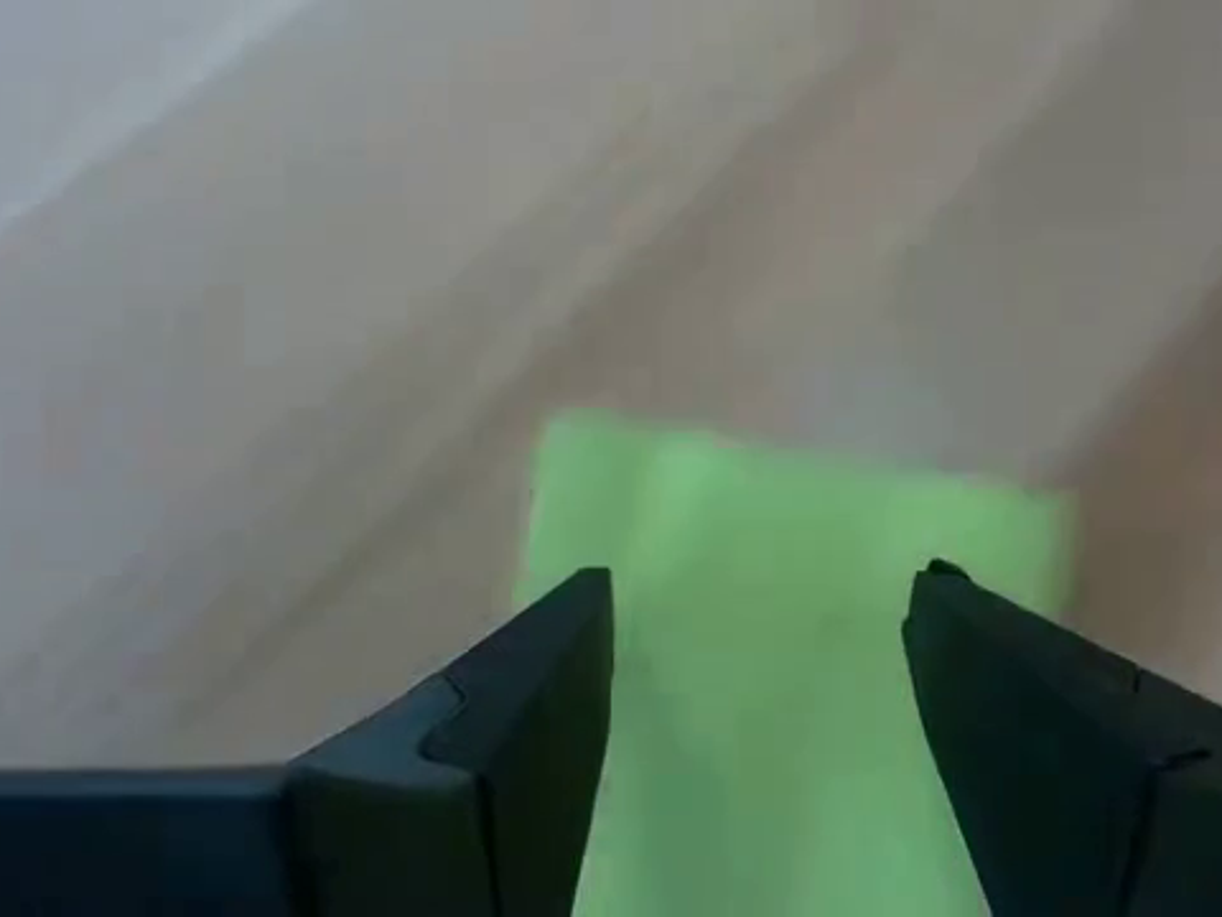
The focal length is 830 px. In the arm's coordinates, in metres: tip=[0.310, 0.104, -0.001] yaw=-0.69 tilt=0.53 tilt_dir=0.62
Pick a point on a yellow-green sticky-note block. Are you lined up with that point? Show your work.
Yellow-green sticky-note block: pixel (775, 816)
Where the gripper would land: (765, 609)
Offset right in the image ≈ 0.002 m
Offset up in the image ≈ -0.029 m
Image right, in the arm's axes = (cos(yaw), sin(yaw)) = (cos(-0.69), sin(-0.69)) = (0.771, -0.637)
Image up, in the arm's axes = (-sin(yaw), cos(yaw)) = (0.637, 0.771)
Move = offset right × image right + offset up × image up = 0.002 × (0.771, -0.637) + (-0.029) × (0.637, 0.771) = (-0.017, -0.024) m
Goal = tip + move = (0.310, 0.104) + (-0.017, -0.024) = (0.293, 0.080) m
Length of the move = √((-0.017)² + (-0.024)²) = 0.029 m
Lined up (within 0.02 m)? 0.029 ≥ 0.02, so no
